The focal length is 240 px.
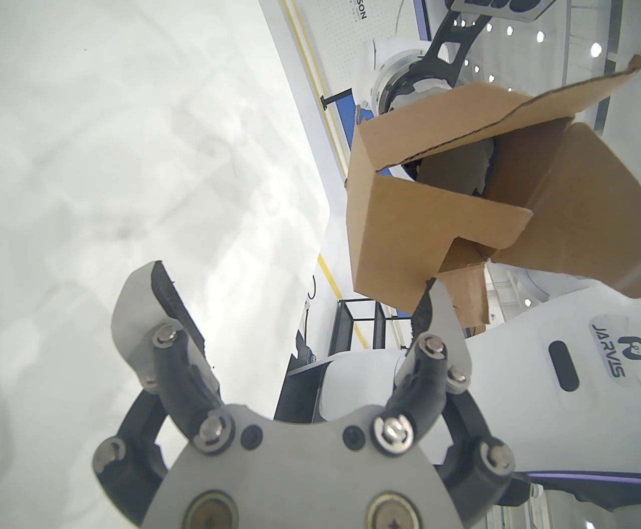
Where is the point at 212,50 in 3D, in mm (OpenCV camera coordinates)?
(-132, -304, 315)

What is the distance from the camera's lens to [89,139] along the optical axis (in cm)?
17.9

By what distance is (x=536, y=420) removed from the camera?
28.7 cm

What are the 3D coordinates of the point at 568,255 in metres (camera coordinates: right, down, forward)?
(0.118, -0.006, 0.099)

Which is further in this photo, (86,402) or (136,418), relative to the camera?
(86,402)

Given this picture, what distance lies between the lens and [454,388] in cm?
7.6

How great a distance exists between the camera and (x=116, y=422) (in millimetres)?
178

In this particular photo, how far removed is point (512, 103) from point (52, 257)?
0.272 meters

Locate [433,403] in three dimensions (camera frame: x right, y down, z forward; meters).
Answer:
(0.037, 0.039, 0.067)

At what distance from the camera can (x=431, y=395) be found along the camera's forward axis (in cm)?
6.9

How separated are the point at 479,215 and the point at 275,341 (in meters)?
0.361

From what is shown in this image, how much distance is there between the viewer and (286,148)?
1.639 ft

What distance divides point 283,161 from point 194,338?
46.6 cm

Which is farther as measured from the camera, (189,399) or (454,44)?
(454,44)

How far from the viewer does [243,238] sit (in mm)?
350

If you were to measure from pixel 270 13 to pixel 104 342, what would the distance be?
8.952ft

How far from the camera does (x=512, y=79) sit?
4.206 meters

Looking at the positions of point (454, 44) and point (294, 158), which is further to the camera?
point (294, 158)

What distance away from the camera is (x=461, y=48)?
18.9 cm

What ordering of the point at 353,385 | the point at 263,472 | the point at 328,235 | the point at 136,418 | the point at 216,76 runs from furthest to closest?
the point at 328,235, the point at 353,385, the point at 216,76, the point at 136,418, the point at 263,472

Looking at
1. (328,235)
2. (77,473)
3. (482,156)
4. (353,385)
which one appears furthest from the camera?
(328,235)

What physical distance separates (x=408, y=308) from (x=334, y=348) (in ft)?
6.834

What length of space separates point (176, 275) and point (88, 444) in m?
0.150
